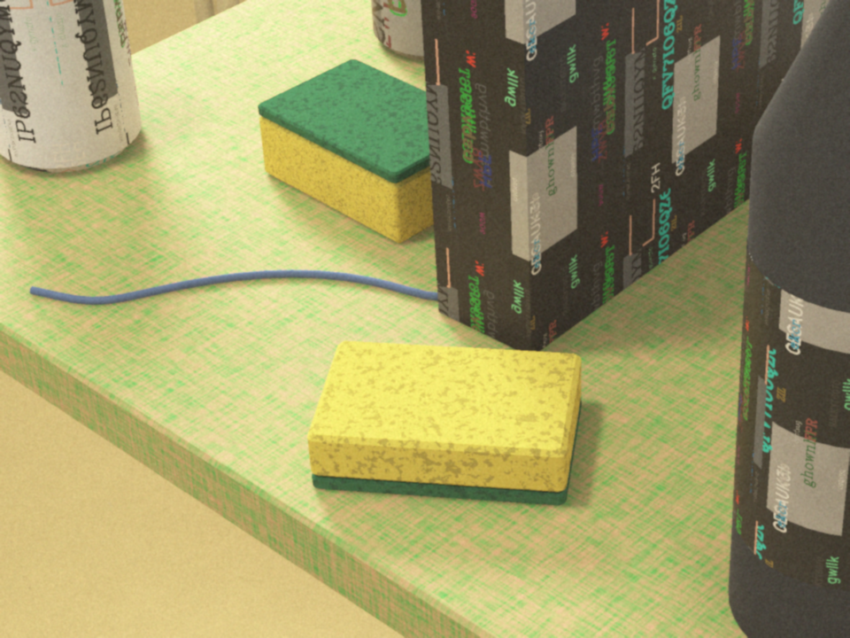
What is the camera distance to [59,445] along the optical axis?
206.0cm

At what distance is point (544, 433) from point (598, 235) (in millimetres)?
120

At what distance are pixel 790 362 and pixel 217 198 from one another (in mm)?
402

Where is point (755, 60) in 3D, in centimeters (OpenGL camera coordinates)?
(14.7, 11.5, -85.5)

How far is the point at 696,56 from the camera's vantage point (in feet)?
2.677

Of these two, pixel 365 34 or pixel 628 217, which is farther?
pixel 365 34

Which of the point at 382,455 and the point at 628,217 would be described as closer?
the point at 382,455

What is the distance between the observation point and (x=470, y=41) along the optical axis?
74.0 cm

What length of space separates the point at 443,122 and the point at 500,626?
211mm

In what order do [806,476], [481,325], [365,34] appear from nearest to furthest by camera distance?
[806,476] < [481,325] < [365,34]

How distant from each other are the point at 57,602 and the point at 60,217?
1016 millimetres

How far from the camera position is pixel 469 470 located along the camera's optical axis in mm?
725

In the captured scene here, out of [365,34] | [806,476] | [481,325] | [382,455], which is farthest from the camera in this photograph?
[365,34]

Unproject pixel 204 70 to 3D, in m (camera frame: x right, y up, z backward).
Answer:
(-0.118, 0.133, -1.031)

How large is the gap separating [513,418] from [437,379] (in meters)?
0.039

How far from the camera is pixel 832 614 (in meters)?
0.635

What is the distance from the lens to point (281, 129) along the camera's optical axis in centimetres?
91.1

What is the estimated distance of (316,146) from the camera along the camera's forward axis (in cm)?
89.6

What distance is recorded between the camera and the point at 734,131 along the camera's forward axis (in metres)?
0.864

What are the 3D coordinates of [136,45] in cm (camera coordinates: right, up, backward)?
(-42.1, 39.9, -281.3)

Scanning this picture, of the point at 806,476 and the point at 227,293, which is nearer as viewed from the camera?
the point at 806,476

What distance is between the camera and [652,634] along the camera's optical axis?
67.2 cm

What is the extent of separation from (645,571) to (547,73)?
193mm
